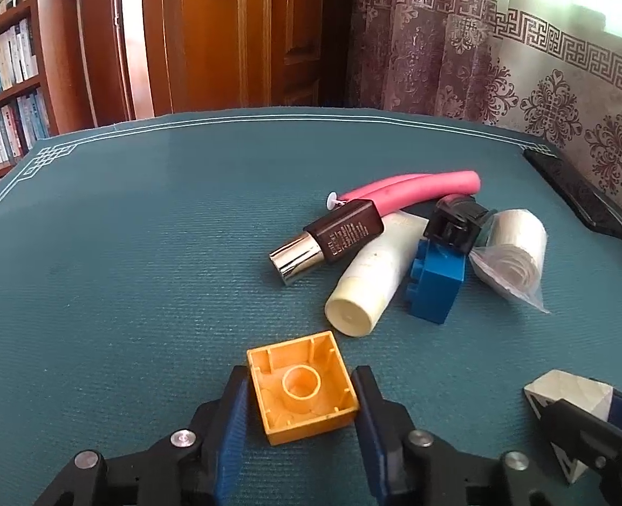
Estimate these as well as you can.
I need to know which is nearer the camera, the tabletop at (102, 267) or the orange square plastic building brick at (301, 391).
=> orange square plastic building brick
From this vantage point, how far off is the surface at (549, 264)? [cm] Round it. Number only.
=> 20
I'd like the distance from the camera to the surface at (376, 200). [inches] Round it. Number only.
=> 7
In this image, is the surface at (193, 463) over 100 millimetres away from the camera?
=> No.
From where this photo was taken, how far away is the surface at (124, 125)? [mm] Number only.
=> 353
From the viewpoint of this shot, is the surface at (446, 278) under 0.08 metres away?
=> No.
